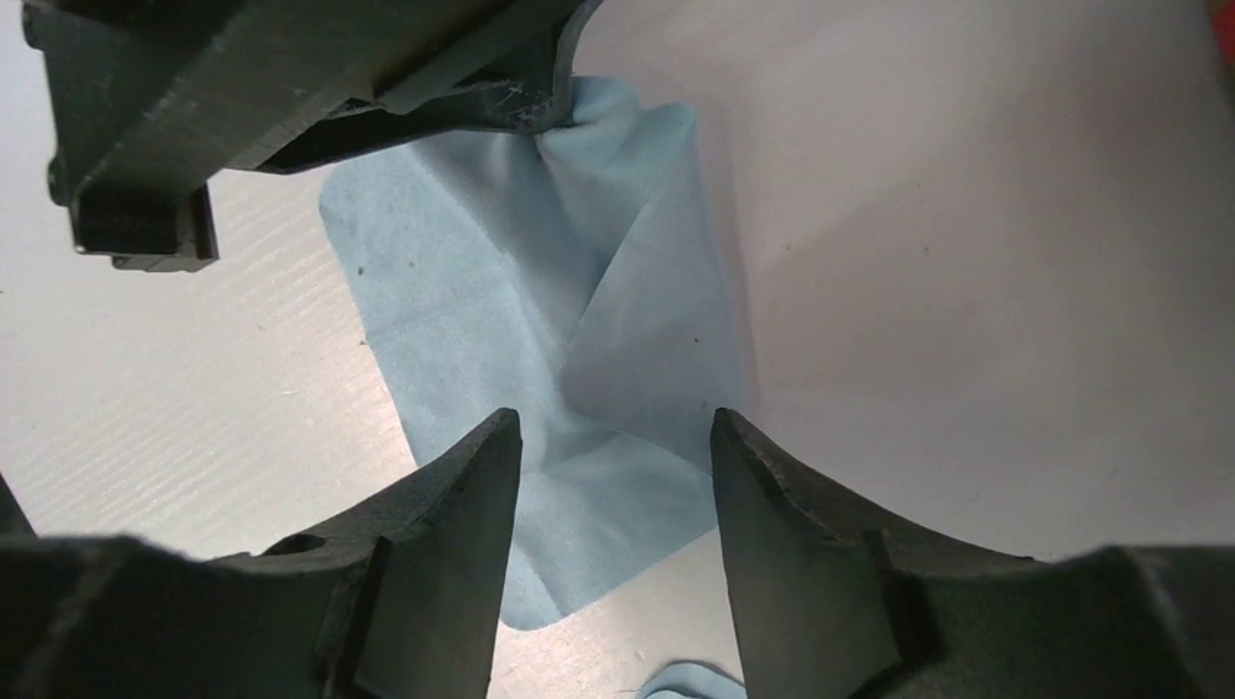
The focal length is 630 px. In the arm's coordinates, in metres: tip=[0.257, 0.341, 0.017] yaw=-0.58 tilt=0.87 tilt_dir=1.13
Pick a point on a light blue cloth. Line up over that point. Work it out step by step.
Light blue cloth: pixel (525, 248)
Going straight down, the gripper lands at: (619, 417)
Gap right in the image ≈ -0.024 m
Gap up in the image ≈ 0.043 m
Image right, in the arm's axes = (cos(yaw), sin(yaw)) = (cos(-0.58), sin(-0.58)) = (0.836, -0.548)
Image up, in the arm's axes = (-sin(yaw), cos(yaw)) = (0.548, 0.836)
Move = gap right · image right + gap up · image up = -0.024 · (0.836, -0.548) + 0.043 · (0.548, 0.836) = (0.004, 0.049) m
Goal = tip + move = (0.257, 0.341) + (0.004, 0.049) = (0.261, 0.390) m
Distance to move = √(0.004² + 0.049²) = 0.049 m
Already lined up (within 0.02 m)? 0.049 ≥ 0.02, so no
